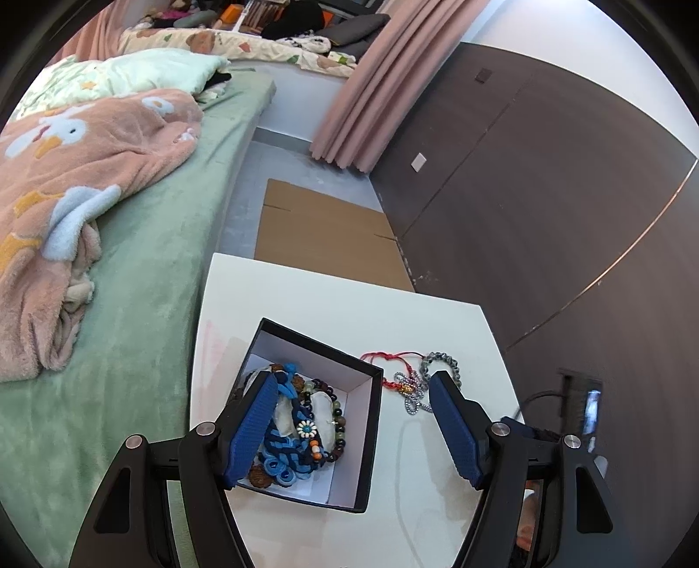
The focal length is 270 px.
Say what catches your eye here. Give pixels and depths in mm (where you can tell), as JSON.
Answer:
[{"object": "blue knotted cord", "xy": [284, 446]}, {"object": "green sheet", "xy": [153, 271], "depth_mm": 218}, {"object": "black box", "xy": [306, 345], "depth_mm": 200}, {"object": "pink blanket", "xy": [88, 153]}, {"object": "white table", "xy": [437, 315], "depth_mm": 385}, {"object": "pink curtain", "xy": [376, 88], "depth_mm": 1103}]

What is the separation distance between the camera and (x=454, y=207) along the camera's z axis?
1.001m

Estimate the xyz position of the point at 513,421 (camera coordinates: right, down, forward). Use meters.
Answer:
(0.225, 0.164, 0.300)

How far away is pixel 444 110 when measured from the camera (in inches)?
41.73

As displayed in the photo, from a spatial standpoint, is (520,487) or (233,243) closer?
(520,487)

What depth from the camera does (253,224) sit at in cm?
95.6

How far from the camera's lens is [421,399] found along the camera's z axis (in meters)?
0.284

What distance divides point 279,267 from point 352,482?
0.761 feet

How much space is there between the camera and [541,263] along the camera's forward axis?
0.648m

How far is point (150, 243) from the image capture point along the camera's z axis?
23.2 centimetres

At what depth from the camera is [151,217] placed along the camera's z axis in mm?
249

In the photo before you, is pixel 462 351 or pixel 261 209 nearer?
pixel 462 351

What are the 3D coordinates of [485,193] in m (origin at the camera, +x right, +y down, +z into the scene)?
(0.499, -0.413, 0.855)

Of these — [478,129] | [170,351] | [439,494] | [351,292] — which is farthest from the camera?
[478,129]

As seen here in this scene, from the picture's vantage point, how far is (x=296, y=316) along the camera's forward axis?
0.273 metres

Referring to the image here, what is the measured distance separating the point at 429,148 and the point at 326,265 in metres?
0.823

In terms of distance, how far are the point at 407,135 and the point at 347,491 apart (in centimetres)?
166.8

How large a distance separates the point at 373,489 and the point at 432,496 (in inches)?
2.84
